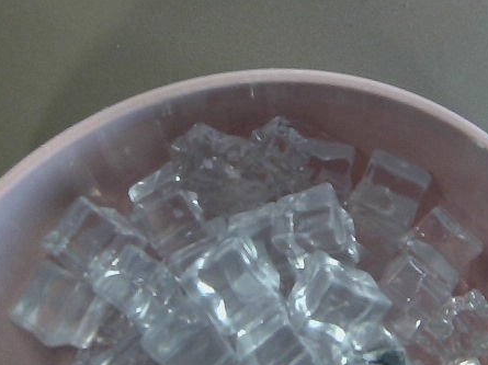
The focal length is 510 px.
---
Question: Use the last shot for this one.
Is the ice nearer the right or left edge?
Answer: left

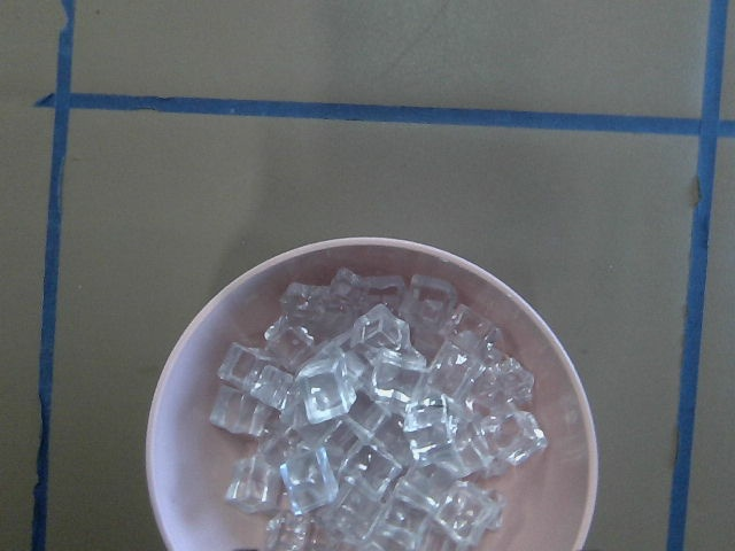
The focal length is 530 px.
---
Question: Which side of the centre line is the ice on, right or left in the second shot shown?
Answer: left

